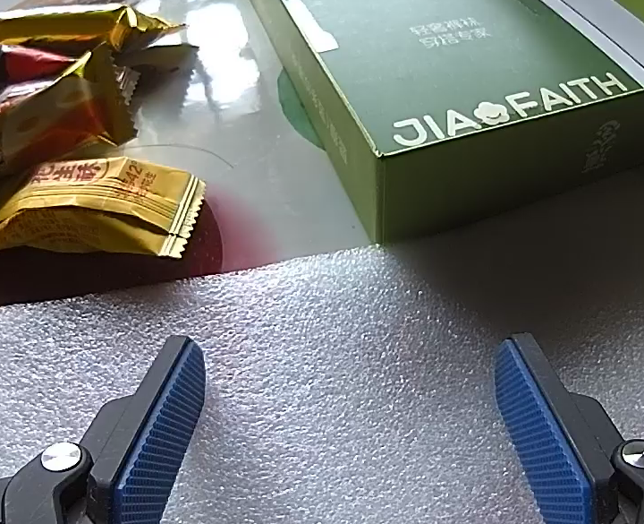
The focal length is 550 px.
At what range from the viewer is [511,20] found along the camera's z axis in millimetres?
219

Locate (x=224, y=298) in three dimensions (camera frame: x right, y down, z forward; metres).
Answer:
(-0.025, 0.010, 0.140)

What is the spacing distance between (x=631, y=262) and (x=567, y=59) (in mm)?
105

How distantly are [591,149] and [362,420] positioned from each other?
100 mm

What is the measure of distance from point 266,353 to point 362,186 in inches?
1.96

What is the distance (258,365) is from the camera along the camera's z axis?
5.06 inches

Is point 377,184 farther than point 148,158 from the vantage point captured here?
No

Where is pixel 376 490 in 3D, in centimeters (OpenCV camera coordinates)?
(1.1, 4.8, 10.9)

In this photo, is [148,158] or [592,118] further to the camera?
[148,158]

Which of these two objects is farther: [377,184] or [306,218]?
[306,218]

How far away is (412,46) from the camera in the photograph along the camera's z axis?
209mm

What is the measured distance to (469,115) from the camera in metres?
0.18

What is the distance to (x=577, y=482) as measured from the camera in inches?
2.77

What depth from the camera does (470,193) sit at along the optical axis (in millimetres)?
140

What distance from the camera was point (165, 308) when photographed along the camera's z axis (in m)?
0.14

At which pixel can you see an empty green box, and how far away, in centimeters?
(483, 42), 20.9 centimeters

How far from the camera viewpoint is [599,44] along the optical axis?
0.676 feet

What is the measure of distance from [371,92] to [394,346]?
0.10 m
